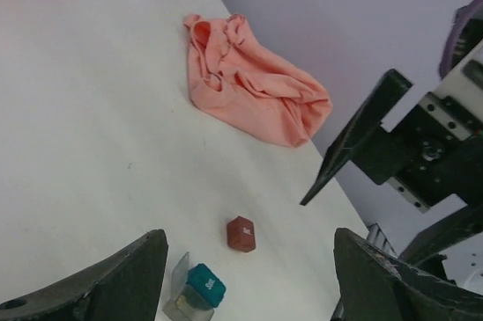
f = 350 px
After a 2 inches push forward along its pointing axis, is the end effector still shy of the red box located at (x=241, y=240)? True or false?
True
